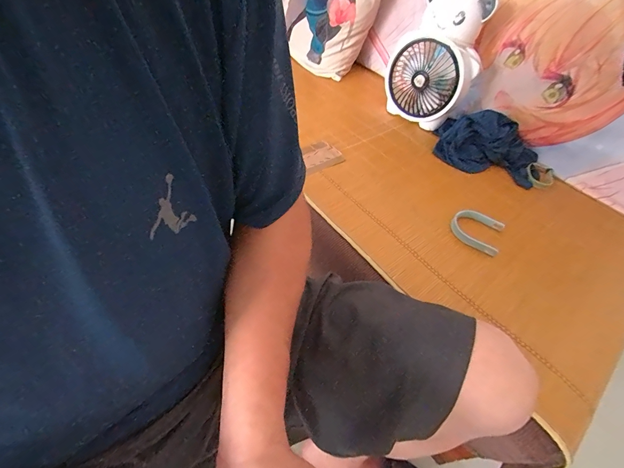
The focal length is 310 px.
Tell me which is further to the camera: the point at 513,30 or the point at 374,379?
the point at 513,30

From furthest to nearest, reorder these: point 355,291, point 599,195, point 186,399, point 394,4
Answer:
point 394,4 > point 599,195 > point 355,291 > point 186,399

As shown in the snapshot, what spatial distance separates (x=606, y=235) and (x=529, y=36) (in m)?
0.49

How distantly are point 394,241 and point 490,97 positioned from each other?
0.59 metres

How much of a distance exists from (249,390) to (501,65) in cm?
94.6

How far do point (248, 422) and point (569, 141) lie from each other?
892 millimetres

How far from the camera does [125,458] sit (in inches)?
11.39

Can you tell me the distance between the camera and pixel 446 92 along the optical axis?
0.81 metres

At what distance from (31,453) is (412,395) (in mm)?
326

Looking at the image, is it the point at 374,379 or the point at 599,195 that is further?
the point at 599,195

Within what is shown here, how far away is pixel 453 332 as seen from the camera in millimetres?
343

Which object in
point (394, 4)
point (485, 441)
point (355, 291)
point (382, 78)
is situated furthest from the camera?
point (382, 78)

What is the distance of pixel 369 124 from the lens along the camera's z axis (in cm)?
89.3

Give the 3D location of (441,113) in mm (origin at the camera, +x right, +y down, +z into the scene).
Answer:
(345, -323, 837)

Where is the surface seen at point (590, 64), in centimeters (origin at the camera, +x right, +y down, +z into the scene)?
(57.2, -34.9, 64.3)

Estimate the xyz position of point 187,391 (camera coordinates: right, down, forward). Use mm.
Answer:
(-127, 161, 319)

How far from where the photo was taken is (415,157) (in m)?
0.81

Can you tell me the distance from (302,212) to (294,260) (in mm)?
54

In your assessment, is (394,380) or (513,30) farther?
(513,30)

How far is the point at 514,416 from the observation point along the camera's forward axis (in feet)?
1.03

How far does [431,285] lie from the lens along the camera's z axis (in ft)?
1.80

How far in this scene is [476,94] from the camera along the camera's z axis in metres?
0.91

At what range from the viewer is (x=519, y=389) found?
31.0 centimetres
